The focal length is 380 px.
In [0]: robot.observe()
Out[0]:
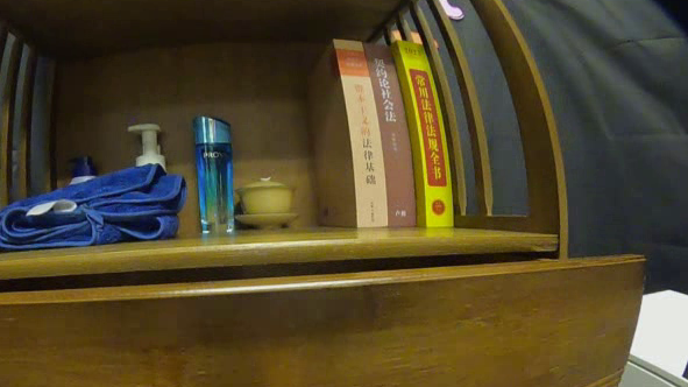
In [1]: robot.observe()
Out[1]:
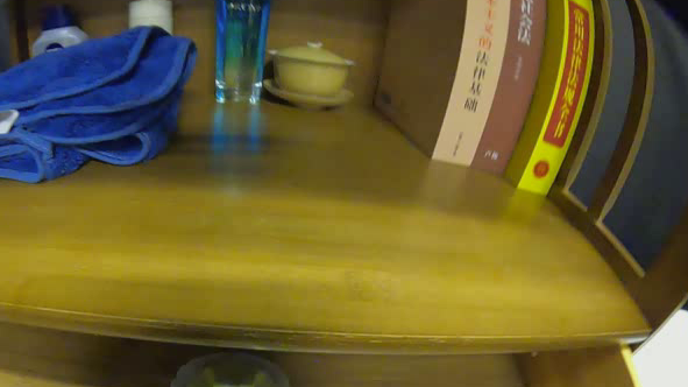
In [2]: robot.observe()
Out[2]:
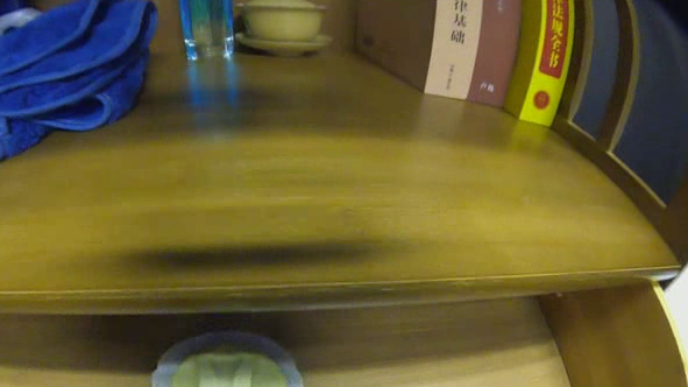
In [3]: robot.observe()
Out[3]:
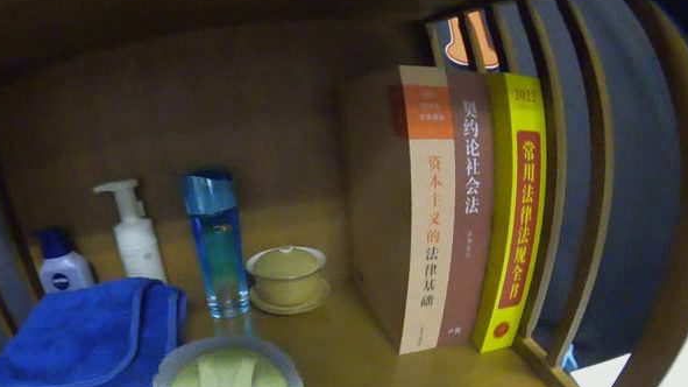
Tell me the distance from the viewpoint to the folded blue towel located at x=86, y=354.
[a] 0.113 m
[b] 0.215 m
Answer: b
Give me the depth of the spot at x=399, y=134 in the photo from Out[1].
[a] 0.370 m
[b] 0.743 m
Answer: a
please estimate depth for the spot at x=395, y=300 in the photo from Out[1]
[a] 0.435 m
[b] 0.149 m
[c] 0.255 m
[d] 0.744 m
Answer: b
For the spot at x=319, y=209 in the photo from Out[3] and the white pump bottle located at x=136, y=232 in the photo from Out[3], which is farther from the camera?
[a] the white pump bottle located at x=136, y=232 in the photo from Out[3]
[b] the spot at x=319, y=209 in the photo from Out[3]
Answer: b
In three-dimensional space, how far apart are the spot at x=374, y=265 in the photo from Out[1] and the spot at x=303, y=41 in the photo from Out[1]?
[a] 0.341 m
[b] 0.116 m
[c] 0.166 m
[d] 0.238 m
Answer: a
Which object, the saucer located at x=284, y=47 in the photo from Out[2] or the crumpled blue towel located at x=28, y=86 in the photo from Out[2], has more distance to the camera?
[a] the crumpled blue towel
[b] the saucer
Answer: b
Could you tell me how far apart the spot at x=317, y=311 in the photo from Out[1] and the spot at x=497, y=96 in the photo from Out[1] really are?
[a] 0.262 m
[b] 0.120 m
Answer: a
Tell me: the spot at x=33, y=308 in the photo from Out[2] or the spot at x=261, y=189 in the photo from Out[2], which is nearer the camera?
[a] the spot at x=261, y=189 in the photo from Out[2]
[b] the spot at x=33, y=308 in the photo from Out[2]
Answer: b
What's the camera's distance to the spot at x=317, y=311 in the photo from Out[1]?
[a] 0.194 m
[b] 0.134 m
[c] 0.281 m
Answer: b
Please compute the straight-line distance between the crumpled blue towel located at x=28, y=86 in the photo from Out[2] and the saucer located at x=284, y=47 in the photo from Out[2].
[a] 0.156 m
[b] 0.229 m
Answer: b
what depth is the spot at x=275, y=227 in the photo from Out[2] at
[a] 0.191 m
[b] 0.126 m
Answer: b
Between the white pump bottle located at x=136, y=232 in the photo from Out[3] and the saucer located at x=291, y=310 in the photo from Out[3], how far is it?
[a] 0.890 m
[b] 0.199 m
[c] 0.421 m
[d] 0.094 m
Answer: b
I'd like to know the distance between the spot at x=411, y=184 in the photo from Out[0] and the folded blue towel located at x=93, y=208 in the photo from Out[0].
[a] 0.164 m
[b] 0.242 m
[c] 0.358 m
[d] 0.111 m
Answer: c
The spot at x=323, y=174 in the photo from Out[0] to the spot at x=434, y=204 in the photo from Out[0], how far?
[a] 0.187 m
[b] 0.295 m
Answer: a
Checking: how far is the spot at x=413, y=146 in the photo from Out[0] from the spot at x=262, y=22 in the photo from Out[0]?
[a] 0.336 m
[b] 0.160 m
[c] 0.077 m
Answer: a
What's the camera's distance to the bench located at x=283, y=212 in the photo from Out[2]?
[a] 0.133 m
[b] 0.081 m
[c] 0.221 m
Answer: a
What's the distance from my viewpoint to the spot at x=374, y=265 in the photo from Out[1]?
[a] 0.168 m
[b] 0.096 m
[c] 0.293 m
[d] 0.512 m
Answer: a
